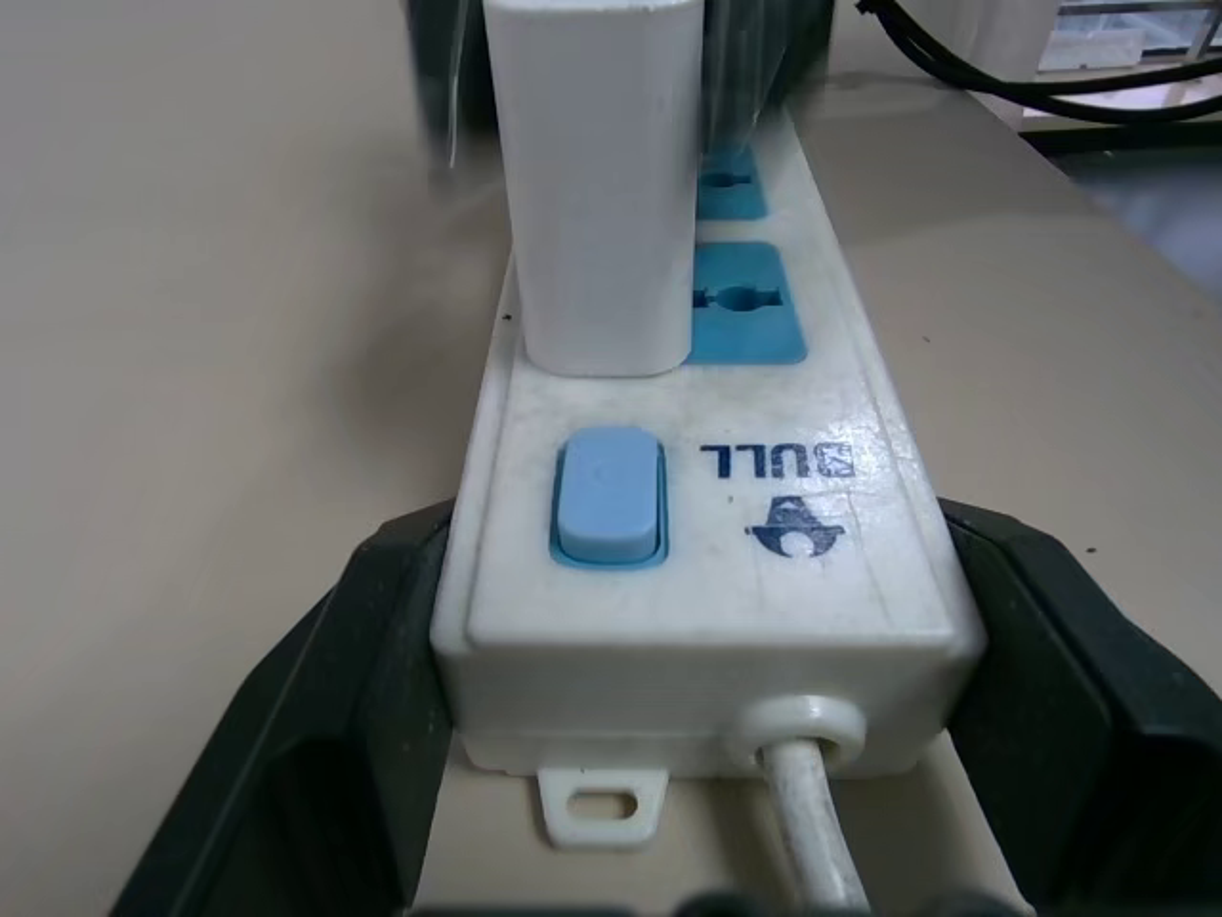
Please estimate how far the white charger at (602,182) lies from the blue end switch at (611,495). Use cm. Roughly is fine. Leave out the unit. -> 3
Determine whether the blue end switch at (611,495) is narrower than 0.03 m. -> yes
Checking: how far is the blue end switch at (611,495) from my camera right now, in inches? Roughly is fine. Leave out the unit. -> 3
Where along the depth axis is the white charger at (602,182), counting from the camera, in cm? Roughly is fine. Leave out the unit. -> 8
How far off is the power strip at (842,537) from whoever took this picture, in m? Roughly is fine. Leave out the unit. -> 0.08
